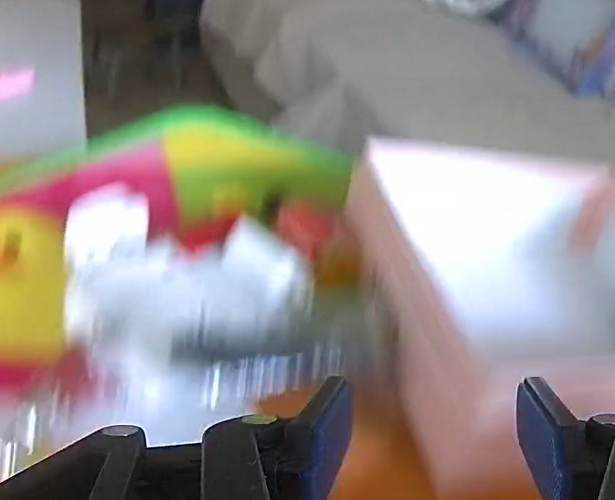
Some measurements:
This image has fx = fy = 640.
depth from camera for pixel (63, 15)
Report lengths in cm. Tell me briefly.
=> Pixel (63, 15) appears at a camera distance of 110.2 centimetres.
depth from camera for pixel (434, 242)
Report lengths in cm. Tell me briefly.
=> Pixel (434, 242) appears at a camera distance of 42.1 centimetres.
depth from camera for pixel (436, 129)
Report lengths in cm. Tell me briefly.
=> Pixel (436, 129) appears at a camera distance of 85.5 centimetres.
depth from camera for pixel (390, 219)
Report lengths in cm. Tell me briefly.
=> Pixel (390, 219) appears at a camera distance of 32.5 centimetres.
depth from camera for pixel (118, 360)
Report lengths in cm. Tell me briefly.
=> Pixel (118, 360) appears at a camera distance of 24.7 centimetres.
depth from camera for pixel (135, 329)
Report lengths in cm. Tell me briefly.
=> Pixel (135, 329) appears at a camera distance of 25.5 centimetres.
